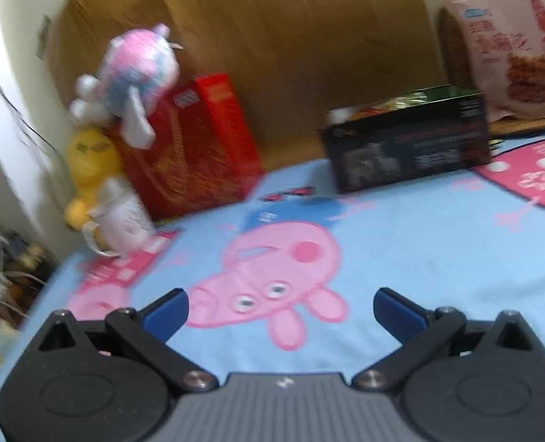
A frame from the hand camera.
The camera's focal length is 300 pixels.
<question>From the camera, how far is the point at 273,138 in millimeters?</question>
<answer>511</answer>
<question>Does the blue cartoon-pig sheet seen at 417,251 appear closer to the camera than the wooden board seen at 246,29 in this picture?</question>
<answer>Yes</answer>
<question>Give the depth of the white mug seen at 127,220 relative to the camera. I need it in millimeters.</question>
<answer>411</answer>
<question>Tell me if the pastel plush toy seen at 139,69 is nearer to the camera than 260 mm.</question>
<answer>No</answer>
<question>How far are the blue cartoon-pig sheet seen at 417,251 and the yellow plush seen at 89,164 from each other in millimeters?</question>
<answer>490</answer>
